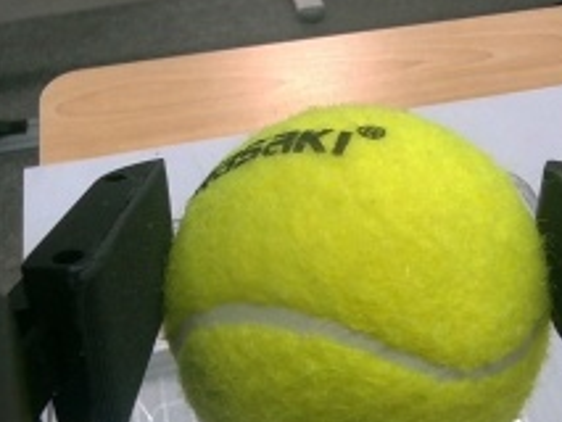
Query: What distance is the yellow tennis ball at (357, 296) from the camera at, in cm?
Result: 7.8 cm
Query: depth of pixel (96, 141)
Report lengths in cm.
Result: 34.1 cm
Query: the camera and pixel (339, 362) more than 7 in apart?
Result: no
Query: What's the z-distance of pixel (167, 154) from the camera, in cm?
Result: 30.7 cm
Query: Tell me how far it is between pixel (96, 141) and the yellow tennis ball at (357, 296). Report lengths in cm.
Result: 29.3 cm
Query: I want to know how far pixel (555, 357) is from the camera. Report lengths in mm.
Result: 225 mm
